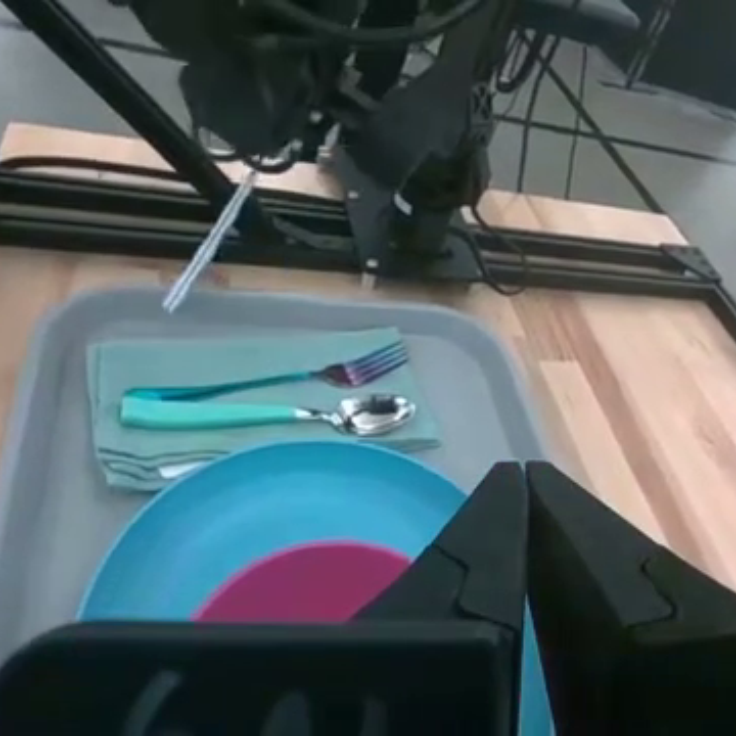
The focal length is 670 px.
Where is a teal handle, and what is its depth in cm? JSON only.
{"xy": [144, 411], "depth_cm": 42.7}
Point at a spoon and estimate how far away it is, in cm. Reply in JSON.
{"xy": [371, 416], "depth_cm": 49.0}
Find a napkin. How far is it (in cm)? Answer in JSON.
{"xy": [131, 364], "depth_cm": 46.3}
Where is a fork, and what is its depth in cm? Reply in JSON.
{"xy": [348, 375], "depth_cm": 51.9}
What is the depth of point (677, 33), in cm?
397.0
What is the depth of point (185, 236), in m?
0.56
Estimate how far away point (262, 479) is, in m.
0.41
